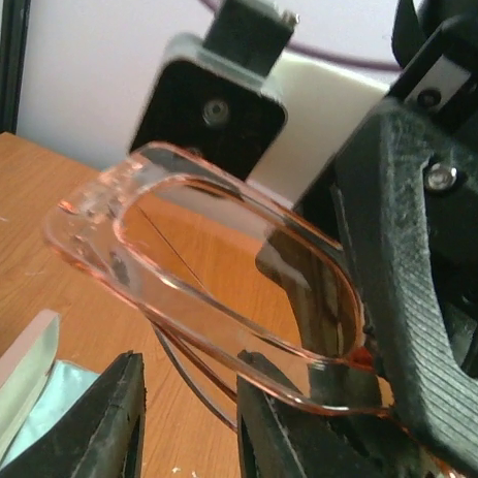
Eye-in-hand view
<question>In this picture, the pale blue cloth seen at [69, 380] is left of the gripper or right? Use a full sentence.</question>
<answer>To grasp the pale blue cloth, the jaws have to slide left.</answer>
<question>Report the distance the pale blue cloth lies ahead of the fingertips along the gripper's heading. Report lengths in mm. Use a full sentence.</question>
<answer>The approach depth from the fingertips to the pale blue cloth is about 213 mm.</answer>
<question>I'd like to know the vertical offset, gripper frame, from my fingers' line to the pale blue cloth. Report lengths in mm. Use a full sentence.</question>
<answer>The gripper's vertical error to the pale blue cloth, expressed in its own frame, is 215 mm down.</answer>
